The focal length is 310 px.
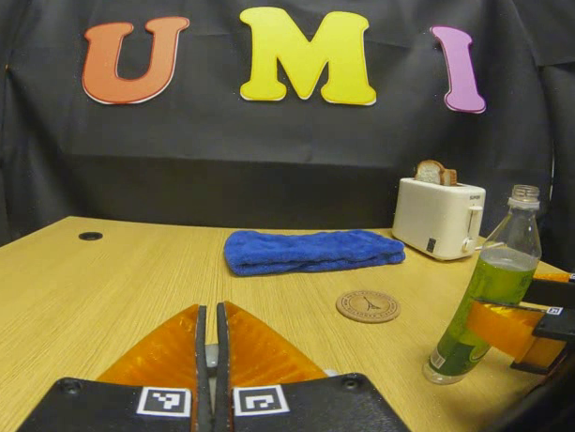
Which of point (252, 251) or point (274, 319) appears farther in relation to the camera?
point (252, 251)

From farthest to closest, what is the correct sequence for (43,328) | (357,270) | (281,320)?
(357,270)
(281,320)
(43,328)

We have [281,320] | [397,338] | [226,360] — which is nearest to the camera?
[226,360]

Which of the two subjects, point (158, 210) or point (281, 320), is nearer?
point (281, 320)

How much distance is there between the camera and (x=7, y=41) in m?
0.42

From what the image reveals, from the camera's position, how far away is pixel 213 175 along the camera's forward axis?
0.64 m

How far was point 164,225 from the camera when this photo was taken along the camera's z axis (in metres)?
0.65

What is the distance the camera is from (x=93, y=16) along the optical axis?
516 millimetres

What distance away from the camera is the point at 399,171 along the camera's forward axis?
686 mm

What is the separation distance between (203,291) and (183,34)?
664mm

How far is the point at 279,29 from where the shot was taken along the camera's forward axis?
59.1 centimetres

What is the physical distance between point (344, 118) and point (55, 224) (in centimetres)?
73.8

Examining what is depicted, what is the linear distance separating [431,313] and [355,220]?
393mm

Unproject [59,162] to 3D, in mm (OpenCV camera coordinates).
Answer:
(-575, -148, 590)

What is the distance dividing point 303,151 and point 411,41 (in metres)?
0.46

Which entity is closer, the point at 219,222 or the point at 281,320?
the point at 281,320

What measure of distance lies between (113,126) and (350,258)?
61.6 cm

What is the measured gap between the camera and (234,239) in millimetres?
530

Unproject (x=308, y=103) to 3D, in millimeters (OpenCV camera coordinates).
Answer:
(58, -282, 636)

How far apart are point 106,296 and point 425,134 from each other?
75.2 cm

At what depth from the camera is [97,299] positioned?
1.010 ft

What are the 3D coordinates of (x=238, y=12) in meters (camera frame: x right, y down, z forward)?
(-0.083, -0.561, 0.572)

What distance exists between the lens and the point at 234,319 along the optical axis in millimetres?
138
